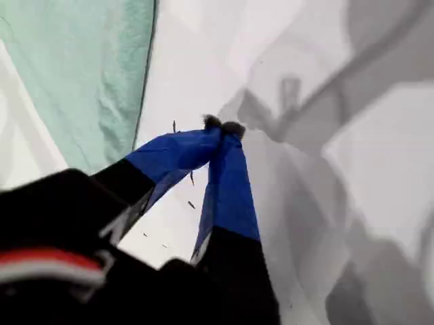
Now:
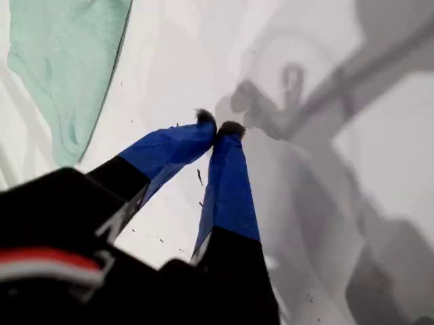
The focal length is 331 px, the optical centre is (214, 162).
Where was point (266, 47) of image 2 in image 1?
[270, 55]
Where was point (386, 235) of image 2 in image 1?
[370, 253]
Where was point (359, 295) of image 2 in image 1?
[338, 306]
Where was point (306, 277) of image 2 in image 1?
[288, 285]
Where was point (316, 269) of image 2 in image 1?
[299, 277]
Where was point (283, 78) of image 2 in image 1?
[284, 89]
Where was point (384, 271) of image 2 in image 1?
[365, 286]
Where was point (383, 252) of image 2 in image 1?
[366, 268]
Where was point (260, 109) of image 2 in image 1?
[258, 116]
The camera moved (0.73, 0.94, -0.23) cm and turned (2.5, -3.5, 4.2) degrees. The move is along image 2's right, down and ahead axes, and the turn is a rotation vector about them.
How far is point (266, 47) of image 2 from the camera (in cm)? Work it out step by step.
Match in image 1: (270, 55)
Lens distortion: small
Corrected for the turn = (270, 55) rotated by (-2.5, 3.5, -4.2) degrees = (283, 65)
Parallax in y = 65 - 47 = 18 px
Pixels from centre = 65 - 162 = -97 px
Depth = (focal length × move down - pixels from centre × move ahead) / parallax = (331 × 0.94 - (-97) × (-0.23)) / 18 = (311.14 - 22.31) / 18 = 288.83 / 18 = 16.0 cm
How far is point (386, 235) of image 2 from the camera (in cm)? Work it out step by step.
Match in image 1: (370, 253)
Lens distortion: small
Corrected for the turn = (370, 253) rotated by (-2.5, 3.5, -4.2) degrees = (405, 259)
Parallax in y = 259 - 235 = 24 px
Pixels from centre = 259 - 162 = 97 px
Depth = (focal length × move down - pixels from centre × move ahead) / parallax = (331 × 0.94 - 97 × (-0.23)) / 24 = (311.14 - (-22.31)) / 24 = 333.45 / 24 = 13.9 cm
